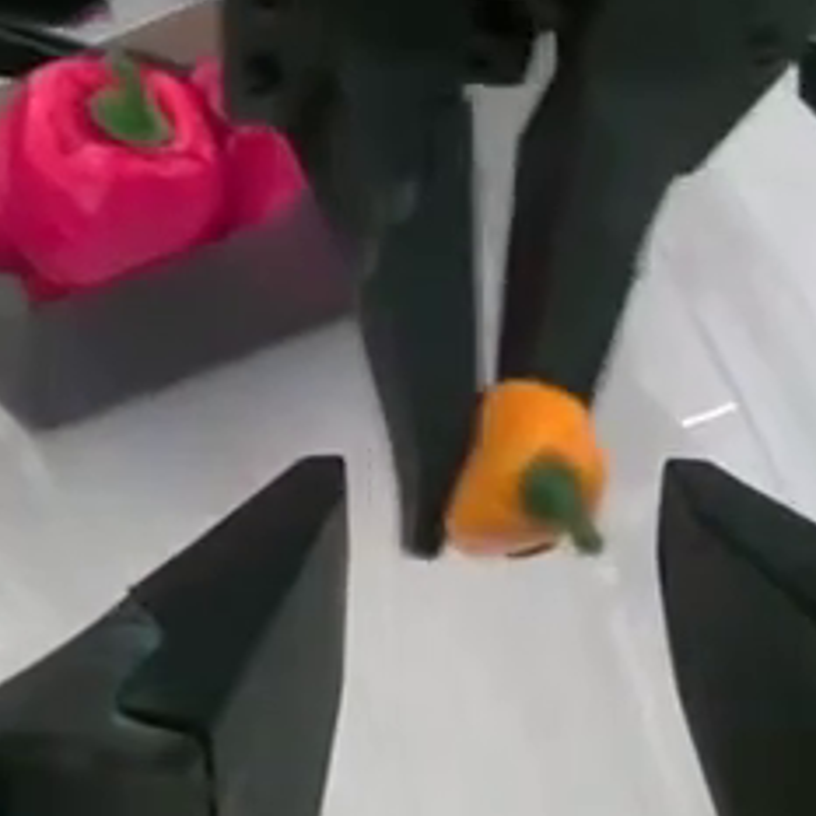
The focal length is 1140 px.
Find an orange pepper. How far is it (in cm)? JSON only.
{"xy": [534, 471], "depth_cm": 12.3}
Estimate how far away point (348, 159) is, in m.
0.138
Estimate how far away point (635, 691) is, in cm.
29.3
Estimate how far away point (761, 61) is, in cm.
14.4
